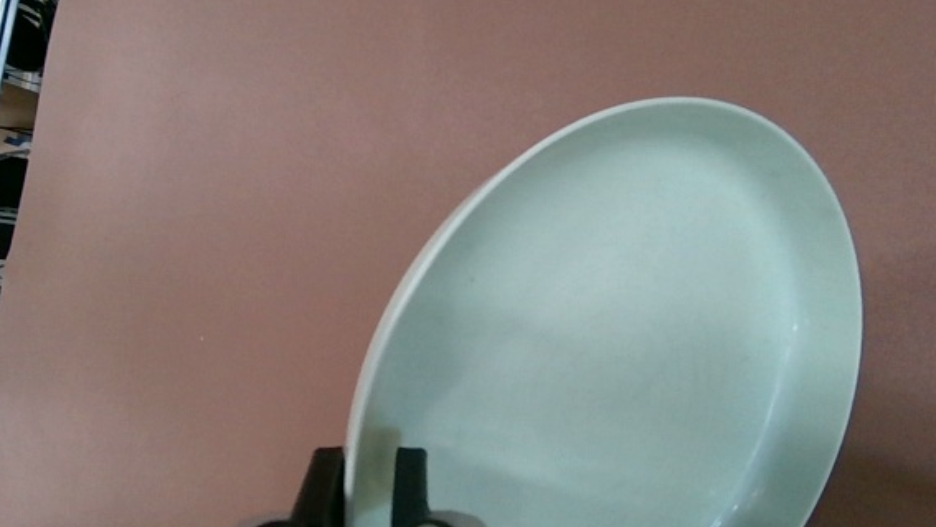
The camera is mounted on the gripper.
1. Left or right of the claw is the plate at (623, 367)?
Right
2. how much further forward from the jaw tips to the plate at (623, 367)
0.7 inches
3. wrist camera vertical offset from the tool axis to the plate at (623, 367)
1.0 inches up
